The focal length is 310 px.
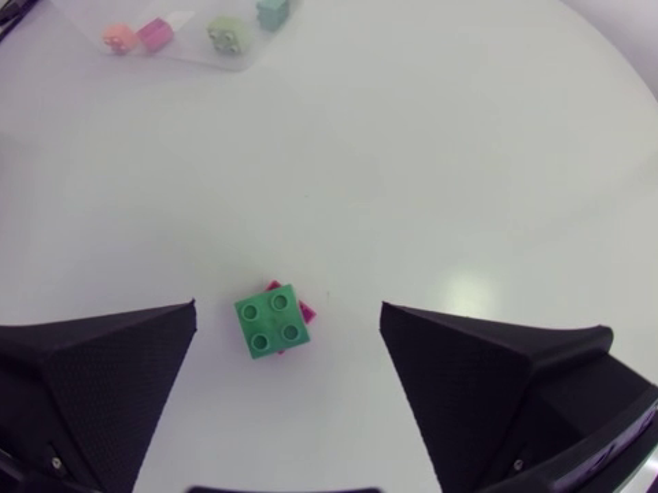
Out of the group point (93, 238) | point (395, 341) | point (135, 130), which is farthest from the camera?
point (135, 130)

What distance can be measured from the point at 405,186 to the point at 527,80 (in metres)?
0.210

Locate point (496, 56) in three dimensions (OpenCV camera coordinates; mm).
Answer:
(188, -197, 254)

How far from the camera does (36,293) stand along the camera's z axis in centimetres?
19.1

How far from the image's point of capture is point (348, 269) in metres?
0.203

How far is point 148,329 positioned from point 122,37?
322 millimetres

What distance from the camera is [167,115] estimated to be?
230 mm

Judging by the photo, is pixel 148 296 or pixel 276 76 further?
pixel 276 76

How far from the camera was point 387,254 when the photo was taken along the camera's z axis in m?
0.205

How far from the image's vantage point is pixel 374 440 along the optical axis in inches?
6.96

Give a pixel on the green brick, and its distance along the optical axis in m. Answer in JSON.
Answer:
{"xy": [274, 322], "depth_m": 0.153}

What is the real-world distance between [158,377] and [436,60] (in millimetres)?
316

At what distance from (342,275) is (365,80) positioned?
0.546 ft

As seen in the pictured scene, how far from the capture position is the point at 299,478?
0.555ft

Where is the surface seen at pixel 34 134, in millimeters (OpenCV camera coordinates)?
(-352, -133, 231)

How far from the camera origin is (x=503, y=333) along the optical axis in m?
0.067

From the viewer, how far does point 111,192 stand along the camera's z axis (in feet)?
0.700

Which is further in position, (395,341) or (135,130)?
(135,130)
